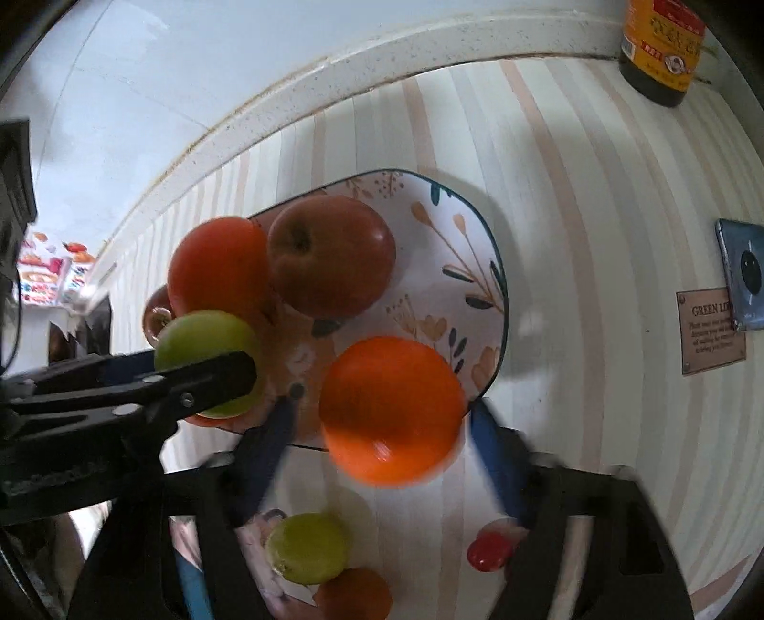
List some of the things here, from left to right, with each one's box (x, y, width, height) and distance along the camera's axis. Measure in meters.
1. red apple: [142, 285, 33, 63]; 0.177 m
2. white floral plate: [191, 169, 317, 276]; 0.151 m
3. green fruit: [265, 513, 85, 72]; 0.135 m
4. red apple: [267, 195, 129, 124]; 0.123 m
5. small red fruit: [467, 531, 48, 41]; 0.122 m

